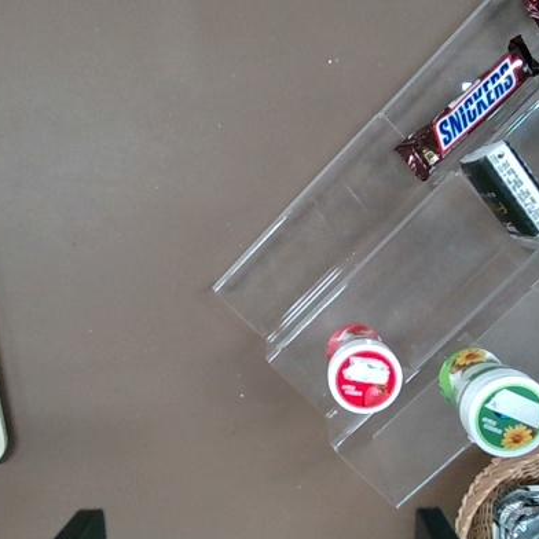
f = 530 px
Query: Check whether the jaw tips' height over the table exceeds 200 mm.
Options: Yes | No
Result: Yes
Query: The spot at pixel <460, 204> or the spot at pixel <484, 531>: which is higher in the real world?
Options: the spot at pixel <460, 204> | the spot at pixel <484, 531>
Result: the spot at pixel <460, 204>
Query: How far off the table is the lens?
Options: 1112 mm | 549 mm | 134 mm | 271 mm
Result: 549 mm
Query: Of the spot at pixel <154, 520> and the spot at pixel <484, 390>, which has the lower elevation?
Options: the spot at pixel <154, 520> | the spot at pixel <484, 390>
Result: the spot at pixel <154, 520>
